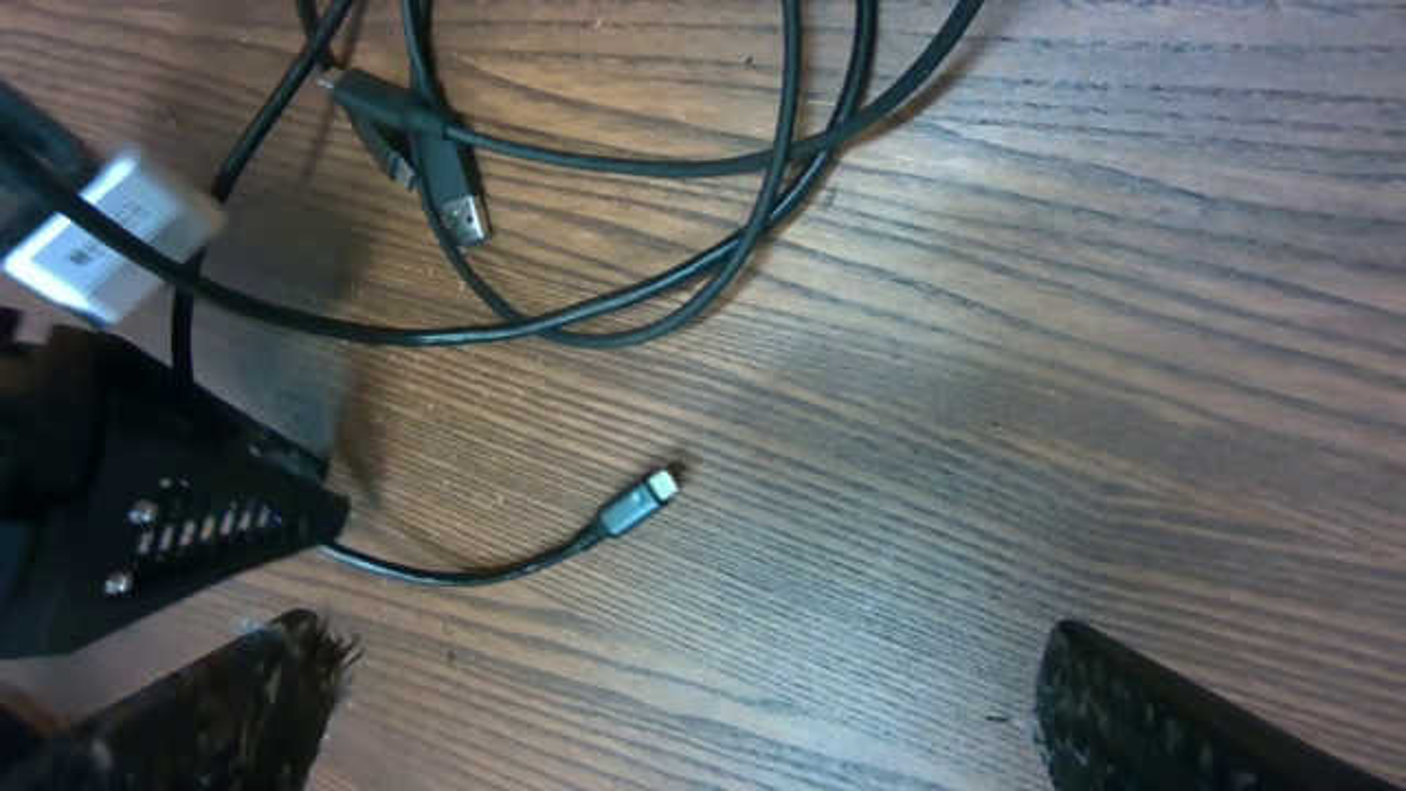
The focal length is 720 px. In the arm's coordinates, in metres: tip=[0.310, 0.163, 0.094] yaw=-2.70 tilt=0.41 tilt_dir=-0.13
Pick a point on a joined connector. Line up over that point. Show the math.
Joined connector: pixel (642, 502)
Going straight down, the gripper lands at: (833, 450)
Gap right in the image: about -0.054 m
Gap up in the image: about -0.021 m
Image right, in the arm's axes = (cos(yaw), sin(yaw)) = (cos(-2.70), sin(-2.70)) = (-0.904, -0.427)
Image up, in the arm's axes = (-sin(yaw), cos(yaw)) = (0.427, -0.904)
Move = gap right * image right + gap up * image up = -0.054 * (-0.904, -0.427) + (-0.021) * (0.427, -0.904) = (0.040, 0.042) m
Goal = tip + move = (0.310, 0.163) + (0.040, 0.042) = (0.350, 0.205) m
Distance to move = sqrt(0.040^2 + 0.042^2) = 0.058 m
Already lined up (within 0.02 m)? 0.058 >= 0.02, so no
